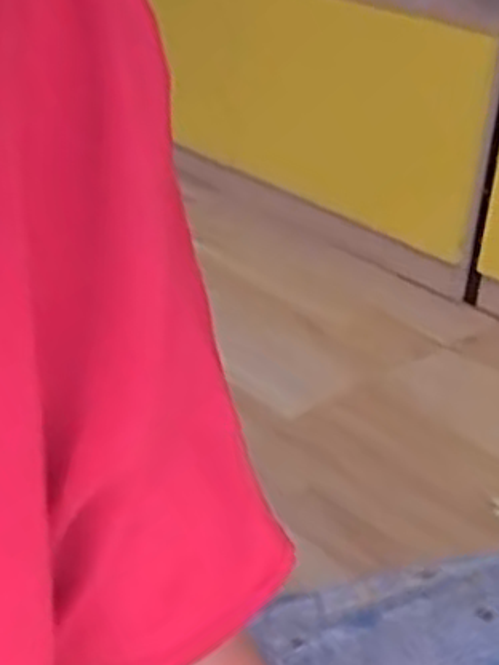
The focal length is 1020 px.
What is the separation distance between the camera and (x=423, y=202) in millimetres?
1458

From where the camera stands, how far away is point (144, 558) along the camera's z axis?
1.031ft

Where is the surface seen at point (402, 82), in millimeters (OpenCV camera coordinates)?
(213, -349, 1457)

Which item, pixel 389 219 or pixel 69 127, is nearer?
pixel 69 127

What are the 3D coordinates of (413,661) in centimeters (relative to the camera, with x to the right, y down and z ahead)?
(5.7, 11.5, 35.1)

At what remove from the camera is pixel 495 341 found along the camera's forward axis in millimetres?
1396

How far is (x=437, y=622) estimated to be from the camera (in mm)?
357

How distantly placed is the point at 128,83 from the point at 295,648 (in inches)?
9.34

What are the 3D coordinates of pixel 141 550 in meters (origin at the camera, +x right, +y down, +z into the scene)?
(-0.034, 0.069, 0.314)

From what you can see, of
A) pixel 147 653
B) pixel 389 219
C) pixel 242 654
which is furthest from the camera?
pixel 389 219

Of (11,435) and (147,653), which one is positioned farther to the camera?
(147,653)

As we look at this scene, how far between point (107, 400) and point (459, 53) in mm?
1246

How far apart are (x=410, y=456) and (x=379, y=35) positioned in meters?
0.630

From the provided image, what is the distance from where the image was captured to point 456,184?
141.4cm

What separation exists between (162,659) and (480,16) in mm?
1248

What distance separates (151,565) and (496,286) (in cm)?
115.3

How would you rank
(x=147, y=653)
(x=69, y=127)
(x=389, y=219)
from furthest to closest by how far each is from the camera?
(x=389, y=219), (x=147, y=653), (x=69, y=127)

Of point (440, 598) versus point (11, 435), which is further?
point (440, 598)

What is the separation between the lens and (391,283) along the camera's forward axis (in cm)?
149.4

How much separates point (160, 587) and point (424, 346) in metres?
1.081

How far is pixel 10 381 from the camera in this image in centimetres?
21.3

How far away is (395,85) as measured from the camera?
146.3 centimetres

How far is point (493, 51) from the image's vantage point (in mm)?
1337
